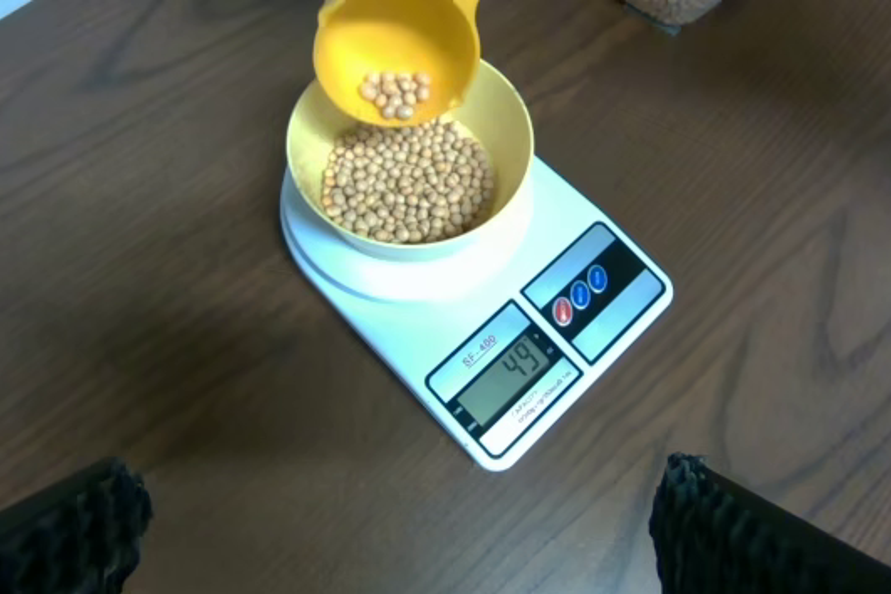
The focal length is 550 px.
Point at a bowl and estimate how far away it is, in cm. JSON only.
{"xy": [494, 116], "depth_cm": 29.0}
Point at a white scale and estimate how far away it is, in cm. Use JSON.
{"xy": [497, 324], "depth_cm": 29.2}
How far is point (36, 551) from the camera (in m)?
0.070
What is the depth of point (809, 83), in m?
0.379
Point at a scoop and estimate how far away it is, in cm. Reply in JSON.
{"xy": [411, 36], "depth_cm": 22.1}
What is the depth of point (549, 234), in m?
0.311
